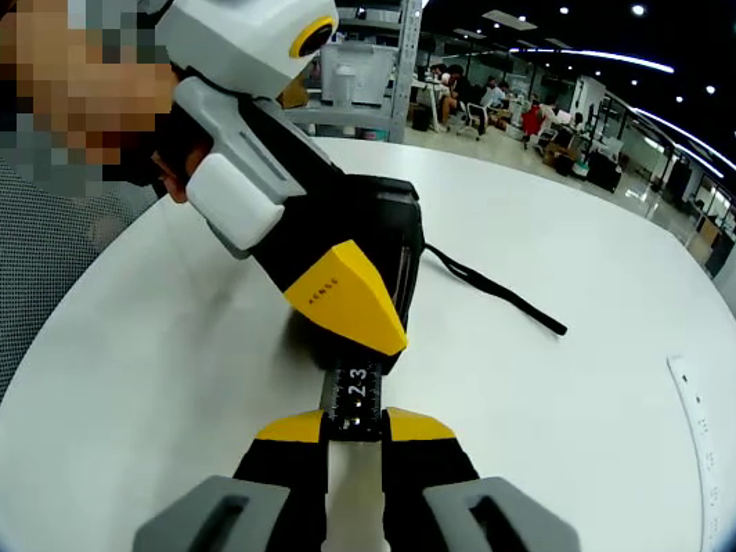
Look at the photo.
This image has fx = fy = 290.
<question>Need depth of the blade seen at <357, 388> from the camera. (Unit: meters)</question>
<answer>0.128 m</answer>
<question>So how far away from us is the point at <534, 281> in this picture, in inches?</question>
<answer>9.4 in</answer>
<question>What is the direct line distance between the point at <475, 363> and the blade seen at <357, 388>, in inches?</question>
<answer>3.2 in</answer>
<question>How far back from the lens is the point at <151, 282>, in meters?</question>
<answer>0.184 m</answer>
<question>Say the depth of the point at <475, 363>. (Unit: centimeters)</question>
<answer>16.8 cm</answer>
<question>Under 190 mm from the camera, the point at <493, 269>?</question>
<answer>no</answer>
